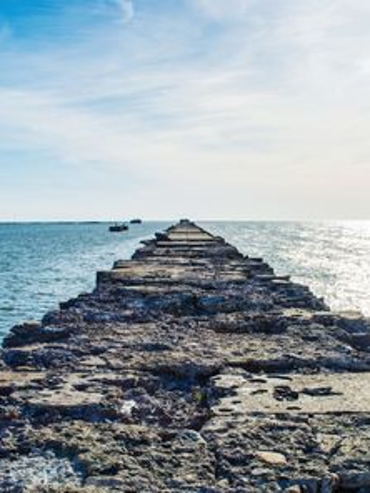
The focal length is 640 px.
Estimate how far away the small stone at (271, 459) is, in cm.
287.1
